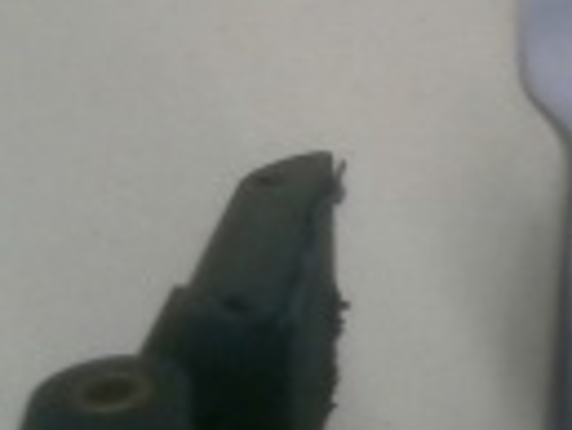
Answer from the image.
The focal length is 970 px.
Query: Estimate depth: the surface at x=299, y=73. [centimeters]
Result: 15.7 centimeters
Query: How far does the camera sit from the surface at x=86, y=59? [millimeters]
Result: 169 millimeters
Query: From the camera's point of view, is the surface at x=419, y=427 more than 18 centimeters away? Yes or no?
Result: No
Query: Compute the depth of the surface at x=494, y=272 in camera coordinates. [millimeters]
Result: 141 millimeters
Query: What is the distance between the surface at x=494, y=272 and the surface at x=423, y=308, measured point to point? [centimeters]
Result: 1.2 centimeters
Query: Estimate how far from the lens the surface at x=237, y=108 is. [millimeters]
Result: 159 millimeters
